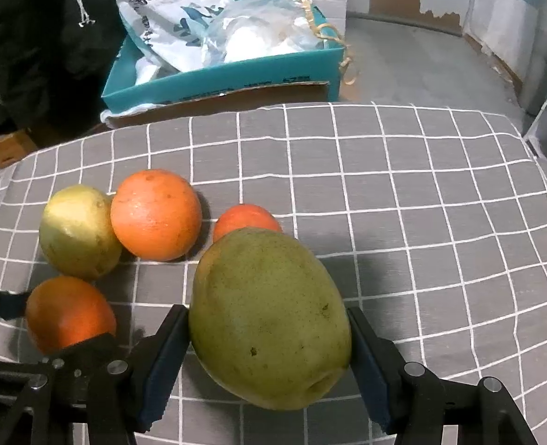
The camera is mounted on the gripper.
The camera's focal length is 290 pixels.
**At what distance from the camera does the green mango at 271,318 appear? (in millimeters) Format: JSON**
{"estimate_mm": 80}

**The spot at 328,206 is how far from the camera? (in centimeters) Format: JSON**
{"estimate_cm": 21.3}

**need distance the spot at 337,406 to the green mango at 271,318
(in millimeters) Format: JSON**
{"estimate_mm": 116}

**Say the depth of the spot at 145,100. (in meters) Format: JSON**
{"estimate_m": 0.353}

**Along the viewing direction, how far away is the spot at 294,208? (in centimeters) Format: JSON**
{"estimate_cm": 21.3}

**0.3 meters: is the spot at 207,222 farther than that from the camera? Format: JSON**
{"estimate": false}

